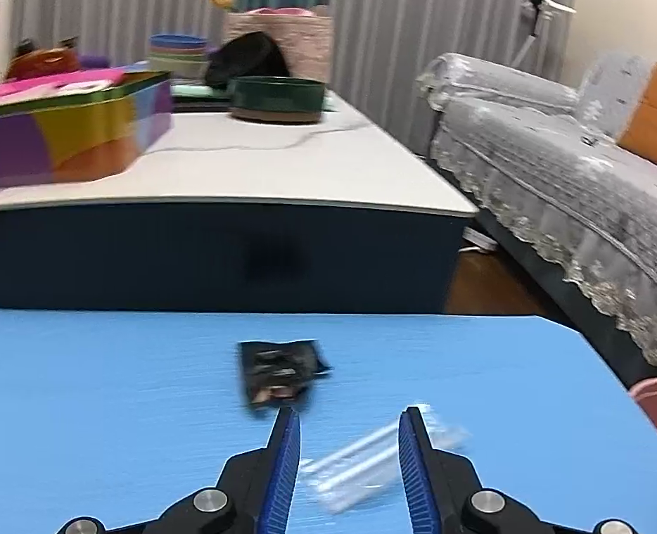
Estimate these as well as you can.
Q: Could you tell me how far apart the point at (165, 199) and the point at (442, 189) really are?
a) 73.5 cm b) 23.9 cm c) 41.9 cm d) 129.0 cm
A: b
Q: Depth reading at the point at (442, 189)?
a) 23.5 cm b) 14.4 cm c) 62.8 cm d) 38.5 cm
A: d
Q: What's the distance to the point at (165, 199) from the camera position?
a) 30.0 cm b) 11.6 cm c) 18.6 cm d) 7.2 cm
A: a
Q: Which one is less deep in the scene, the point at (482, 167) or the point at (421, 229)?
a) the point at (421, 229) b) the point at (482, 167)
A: a
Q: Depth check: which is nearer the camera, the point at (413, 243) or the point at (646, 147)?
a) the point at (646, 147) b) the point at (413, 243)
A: b
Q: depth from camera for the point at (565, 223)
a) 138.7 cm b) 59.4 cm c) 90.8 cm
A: c
